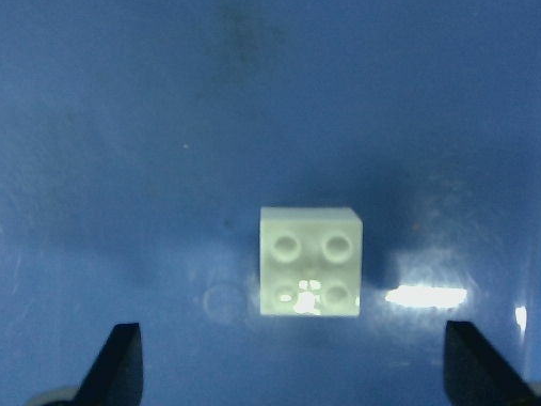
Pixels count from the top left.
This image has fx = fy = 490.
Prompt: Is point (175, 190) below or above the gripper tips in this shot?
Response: Above

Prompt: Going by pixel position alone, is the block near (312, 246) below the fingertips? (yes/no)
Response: No

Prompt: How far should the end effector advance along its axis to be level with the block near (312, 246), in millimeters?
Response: ~8mm

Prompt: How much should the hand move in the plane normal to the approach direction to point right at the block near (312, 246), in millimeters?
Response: 6mm to the right; 25mm up

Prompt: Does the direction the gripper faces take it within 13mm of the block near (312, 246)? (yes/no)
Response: No

